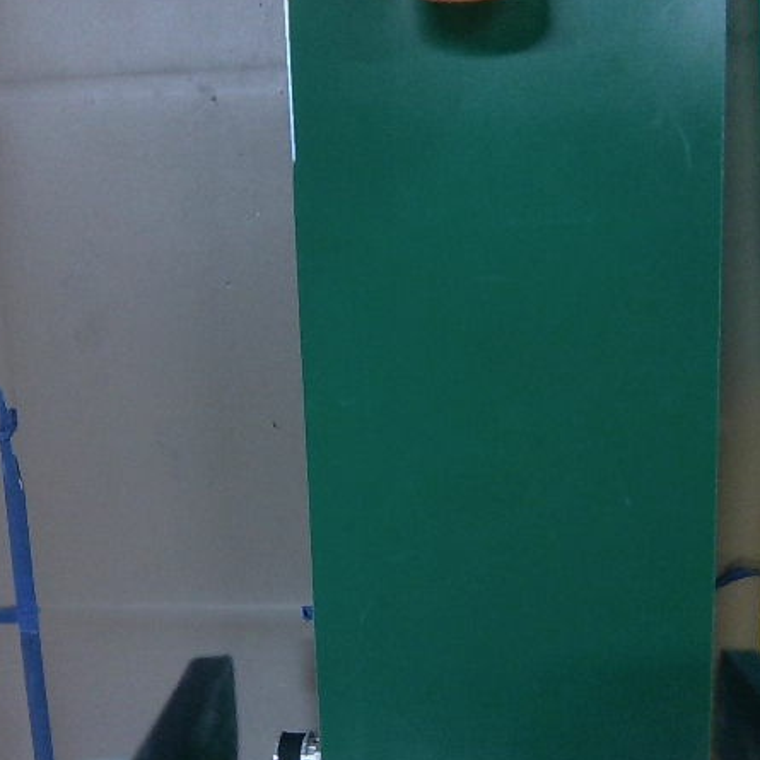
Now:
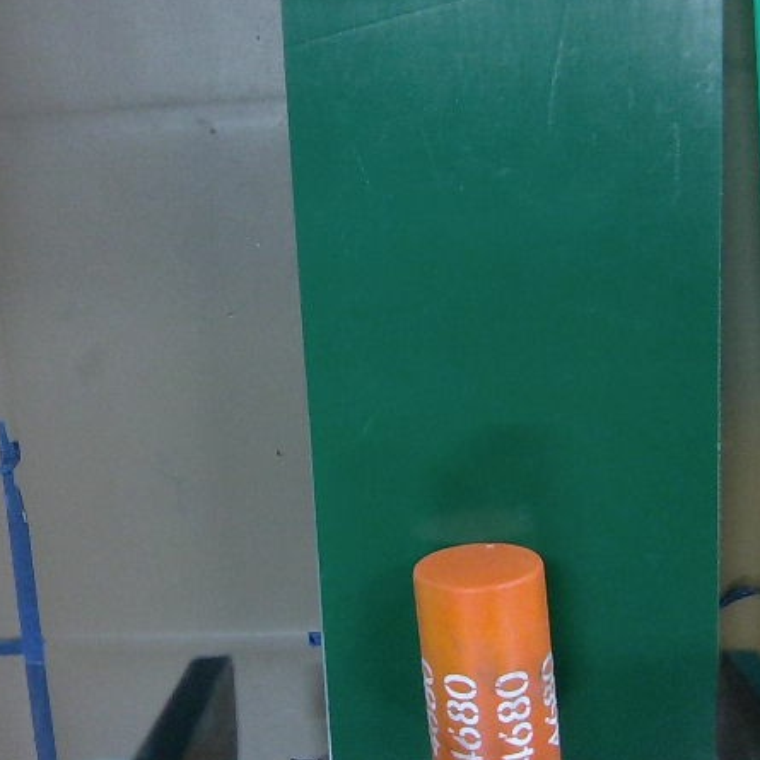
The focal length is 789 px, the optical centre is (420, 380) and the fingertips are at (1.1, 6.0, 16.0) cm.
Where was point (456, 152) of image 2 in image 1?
[457, 140]
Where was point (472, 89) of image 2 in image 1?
[474, 76]
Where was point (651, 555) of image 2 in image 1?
[647, 544]
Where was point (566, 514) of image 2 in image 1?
[559, 499]
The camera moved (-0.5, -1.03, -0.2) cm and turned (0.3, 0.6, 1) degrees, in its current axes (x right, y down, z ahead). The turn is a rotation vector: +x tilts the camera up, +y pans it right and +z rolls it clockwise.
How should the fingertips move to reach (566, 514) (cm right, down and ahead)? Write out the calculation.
In image 1: (559, 499)
Lens distortion: small
With the camera's turn undone = (559, 499) rotated by (-0.3, -0.6, -1) degrees = (553, 501)
Shift in x = 553 − 566 = -13 px
Pixels from centre = 553 − 420 = 133 px
Depth = (focal length × move right − pixels from centre × move ahead) / shift = (789 × (-0.5) − 133 × (-0.2)) / (-13) = (-394.5 − (-26.6)) / (-13) = -367.9 / (-13) = 28.3 cm
Right of the camera = (x − centre x) × depth / focal length = (566 − 420) × 28.3 / 789 = 5.2 cm
Down from the camera = (y − centre y) × depth / focal length = (514 − 380) × 28.3 / 789 = 4.8 cm
Offset = (right, down, depth) − fingertips = (5.2, 4.8, 28.3) − (1.1, 6.0, 16.0) = (4.1, -1.2, 12.3) cm
Is that point where the fingertips would close? no
